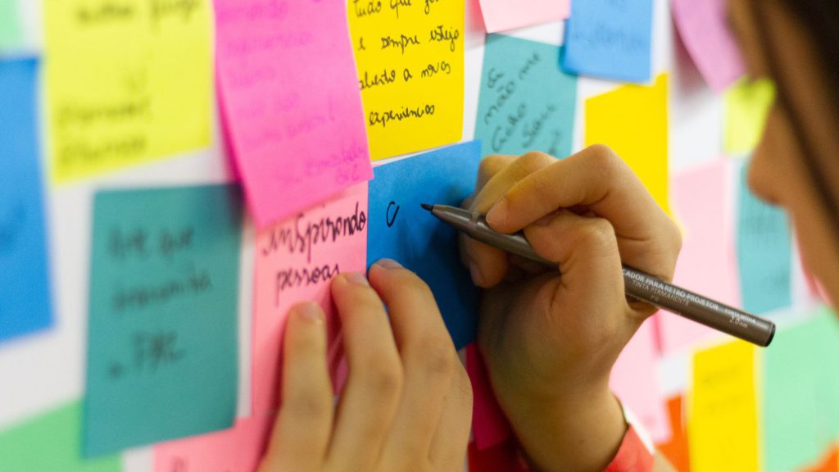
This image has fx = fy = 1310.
Between the pink sticky note at (303, 278) and the yellow sticky note at (634, 131), the one that lies farther from the camera is the yellow sticky note.
From where the picture was taken, the pen barrel is about 19 inches away.
The vector from the teal sticky note at (162, 314) to the pink sticky note at (303, 278) has a length of 2 inches.
Of the teal sticky note at (162, 314) and the point at (642, 83), the camera is farther from the point at (642, 83).
The distance between the lens and the point at (700, 374) is 26 inches.
Along the camera's viewing axis, the point at (199, 295) is 16 inches out.
The point at (323, 131) lies at roughly 17 inches from the camera.
distance from the point at (700, 374) to the pen barrel at (699, 307) is roughly 7 inches
